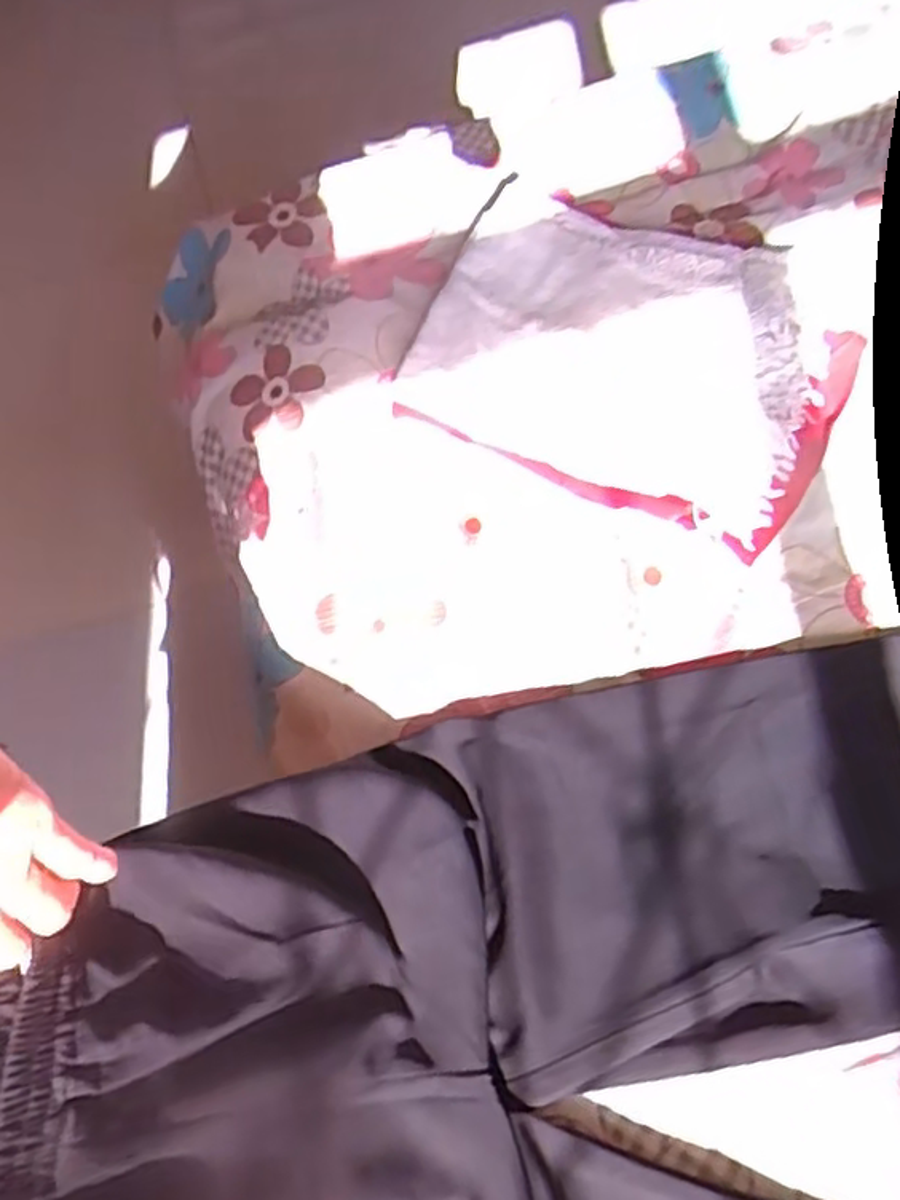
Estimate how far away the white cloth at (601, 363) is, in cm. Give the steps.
Endpoints: (447, 275), (831, 436)
True size ≈ 34.8 cm
Size in pixels = √((831 − 447)² + (436 − 275)²) = 416 px
Focal length ≈ 960 px
Distance from the camera = focal length × true size / size in pixels = 960 × 34.8 / 416 = 80.3 cm
